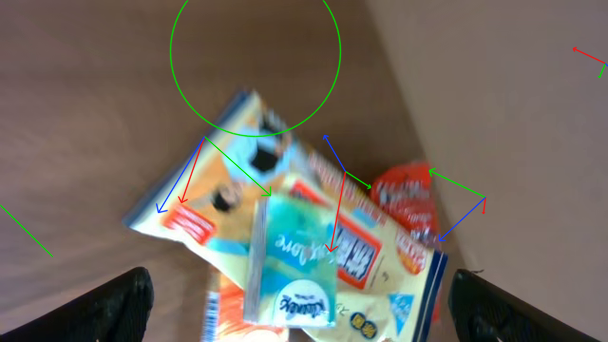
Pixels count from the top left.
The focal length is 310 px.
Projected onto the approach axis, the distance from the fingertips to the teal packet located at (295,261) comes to 2.9 in.
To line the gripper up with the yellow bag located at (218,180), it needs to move 2.2 in left.
